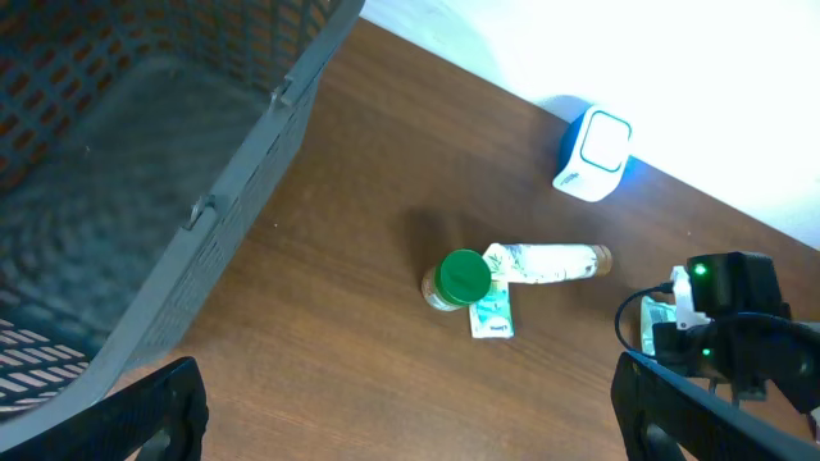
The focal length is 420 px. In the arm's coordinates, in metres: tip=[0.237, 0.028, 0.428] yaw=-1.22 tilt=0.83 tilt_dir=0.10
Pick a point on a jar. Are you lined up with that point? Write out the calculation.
Jar: pixel (456, 281)
Where the gripper would land if it went straight down: (311, 376)
Offset right in the picture ≈ 0.158 m
Offset up in the picture ≈ 0.111 m
Picture right, in the arm's axes = (cos(yaw), sin(yaw)) = (cos(-1.22), sin(-1.22)) = (0.344, -0.939)
Picture up, in the arm's axes = (-sin(yaw), cos(yaw)) = (0.939, 0.344)
Move = offset right × picture right + offset up × picture up = 0.158 × (0.344, -0.939) + 0.111 × (0.939, 0.344) = (0.159, -0.110) m
New position = tip + move = (0.237, 0.028) + (0.159, -0.110) = (0.396, -0.082) m
Distance to move = √(0.159² + (-0.110)²) = 0.193 m
Lined up (within 0.02 m)? 0.193 ≥ 0.02, so no
